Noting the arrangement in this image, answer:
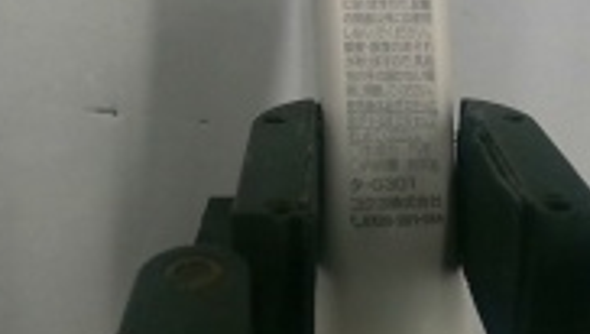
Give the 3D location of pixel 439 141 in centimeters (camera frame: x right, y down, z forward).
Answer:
(1.8, -0.3, 8.7)

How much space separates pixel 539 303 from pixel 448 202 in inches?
0.79

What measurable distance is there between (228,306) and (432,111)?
0.038 metres

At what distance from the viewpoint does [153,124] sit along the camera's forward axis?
134 mm

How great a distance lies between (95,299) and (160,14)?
2.15 inches

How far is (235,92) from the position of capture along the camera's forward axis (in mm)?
139

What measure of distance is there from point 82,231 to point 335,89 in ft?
0.219

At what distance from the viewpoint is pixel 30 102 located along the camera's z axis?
125 mm

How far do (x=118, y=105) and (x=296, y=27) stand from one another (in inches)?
1.52

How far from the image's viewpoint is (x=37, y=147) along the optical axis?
0.416ft

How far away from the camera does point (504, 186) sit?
0.073 meters

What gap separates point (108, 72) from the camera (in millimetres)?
129

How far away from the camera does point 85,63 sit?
0.419ft

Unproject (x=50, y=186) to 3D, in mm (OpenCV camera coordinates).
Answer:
(-44, 3, 129)

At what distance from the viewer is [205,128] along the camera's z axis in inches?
5.43

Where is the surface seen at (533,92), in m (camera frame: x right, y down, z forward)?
(0.058, -0.018, 0.166)

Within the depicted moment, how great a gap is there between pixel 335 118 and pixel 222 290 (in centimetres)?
2.9

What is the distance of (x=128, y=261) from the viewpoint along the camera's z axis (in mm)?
136
